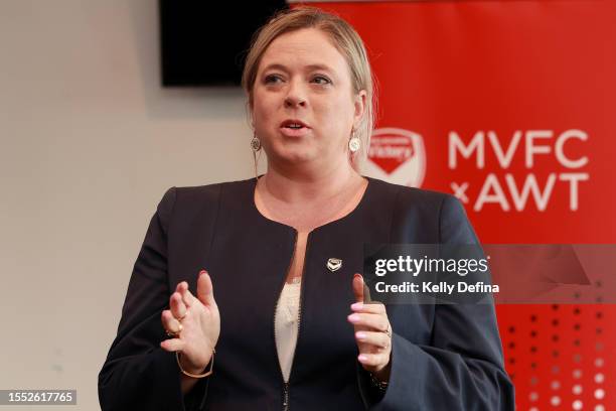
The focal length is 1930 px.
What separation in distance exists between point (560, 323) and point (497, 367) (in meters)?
2.87

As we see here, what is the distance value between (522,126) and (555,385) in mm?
923

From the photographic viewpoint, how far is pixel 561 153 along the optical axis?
269 inches

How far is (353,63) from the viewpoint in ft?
14.5

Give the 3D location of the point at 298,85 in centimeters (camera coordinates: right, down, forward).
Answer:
(-2, -26, 421)

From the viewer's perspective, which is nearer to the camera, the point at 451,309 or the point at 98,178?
the point at 451,309

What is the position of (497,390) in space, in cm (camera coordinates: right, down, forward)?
(39, 38, 395)

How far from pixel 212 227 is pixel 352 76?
485mm

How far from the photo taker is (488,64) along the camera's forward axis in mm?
6953

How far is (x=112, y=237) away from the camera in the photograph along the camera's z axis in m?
7.39

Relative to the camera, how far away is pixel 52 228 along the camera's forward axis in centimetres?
743

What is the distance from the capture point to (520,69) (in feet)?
22.7

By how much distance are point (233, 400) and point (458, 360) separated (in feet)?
1.51

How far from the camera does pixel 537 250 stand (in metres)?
6.45

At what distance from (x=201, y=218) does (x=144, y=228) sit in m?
3.13

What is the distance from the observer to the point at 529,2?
22.8 feet

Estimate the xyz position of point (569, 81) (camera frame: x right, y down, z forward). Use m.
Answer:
(0.93, -0.44, 6.86)

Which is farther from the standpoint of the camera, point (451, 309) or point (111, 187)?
point (111, 187)

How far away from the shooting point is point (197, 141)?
7.41 m

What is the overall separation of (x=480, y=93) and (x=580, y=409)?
1.18m

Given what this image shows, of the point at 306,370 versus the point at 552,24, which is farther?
the point at 552,24
